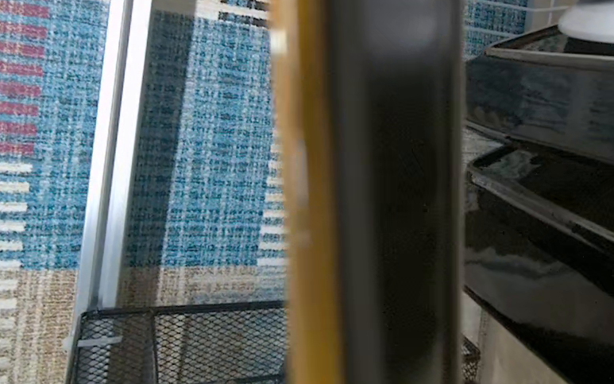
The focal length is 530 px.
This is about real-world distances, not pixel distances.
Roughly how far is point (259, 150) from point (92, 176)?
5.59 inches

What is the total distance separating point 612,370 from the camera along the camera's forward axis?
134 millimetres

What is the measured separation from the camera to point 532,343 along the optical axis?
15.7cm

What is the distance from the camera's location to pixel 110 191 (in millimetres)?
471

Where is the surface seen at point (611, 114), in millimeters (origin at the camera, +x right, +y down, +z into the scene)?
(89, -21, 141)

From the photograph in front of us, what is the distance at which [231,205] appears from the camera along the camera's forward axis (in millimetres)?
542

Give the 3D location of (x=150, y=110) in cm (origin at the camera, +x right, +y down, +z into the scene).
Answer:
(-13.3, -7.1, 50.9)

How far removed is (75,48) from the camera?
484 mm

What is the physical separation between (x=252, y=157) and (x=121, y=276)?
0.464ft

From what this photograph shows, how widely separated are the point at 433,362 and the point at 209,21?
1.580ft

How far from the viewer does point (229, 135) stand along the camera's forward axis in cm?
52.8

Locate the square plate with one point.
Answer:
[380, 138]

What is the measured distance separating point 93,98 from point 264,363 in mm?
282

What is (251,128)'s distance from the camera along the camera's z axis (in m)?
0.530

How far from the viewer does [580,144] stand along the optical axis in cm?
14.3
